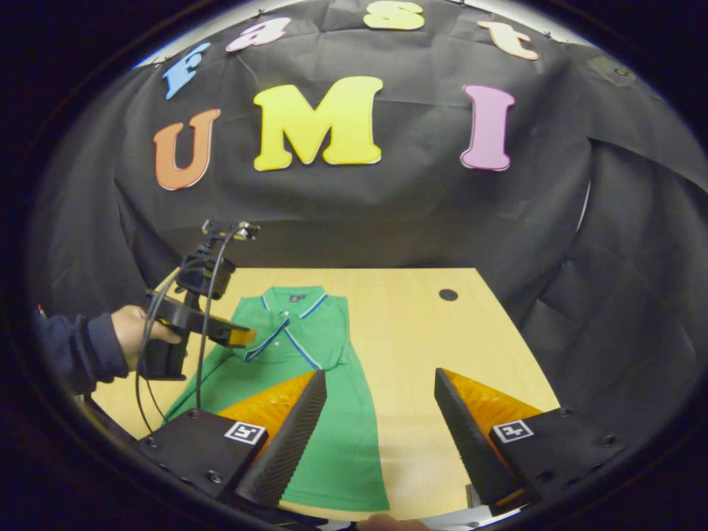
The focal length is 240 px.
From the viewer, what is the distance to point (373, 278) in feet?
2.310

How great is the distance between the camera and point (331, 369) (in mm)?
410

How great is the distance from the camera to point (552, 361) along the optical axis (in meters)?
0.594

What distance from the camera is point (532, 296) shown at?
71.1 centimetres

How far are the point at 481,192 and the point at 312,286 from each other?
56.8cm

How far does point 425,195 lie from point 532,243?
1.377ft

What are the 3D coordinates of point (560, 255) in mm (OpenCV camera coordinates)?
(722, -48, 590)

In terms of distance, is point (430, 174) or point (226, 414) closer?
point (226, 414)

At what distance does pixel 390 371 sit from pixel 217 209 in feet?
2.338

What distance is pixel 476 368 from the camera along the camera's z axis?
378 mm

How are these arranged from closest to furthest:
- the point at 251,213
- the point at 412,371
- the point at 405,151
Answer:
the point at 412,371 < the point at 405,151 < the point at 251,213

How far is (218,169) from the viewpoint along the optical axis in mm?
585

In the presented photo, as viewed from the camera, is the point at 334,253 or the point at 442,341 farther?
the point at 334,253

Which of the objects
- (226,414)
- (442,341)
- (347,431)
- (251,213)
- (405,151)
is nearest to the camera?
(226,414)

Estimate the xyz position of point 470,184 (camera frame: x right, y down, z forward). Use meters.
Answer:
(0.314, -0.258, 0.559)

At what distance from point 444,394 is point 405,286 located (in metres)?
0.555

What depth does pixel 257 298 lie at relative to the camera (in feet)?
2.025

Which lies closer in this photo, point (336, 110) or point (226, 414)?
point (226, 414)

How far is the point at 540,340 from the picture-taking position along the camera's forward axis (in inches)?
26.54

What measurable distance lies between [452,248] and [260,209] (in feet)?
1.972

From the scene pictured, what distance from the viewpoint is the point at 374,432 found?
282 mm

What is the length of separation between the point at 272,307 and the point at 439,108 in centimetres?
74.0

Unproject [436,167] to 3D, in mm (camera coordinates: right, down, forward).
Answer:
(212, -299, 546)
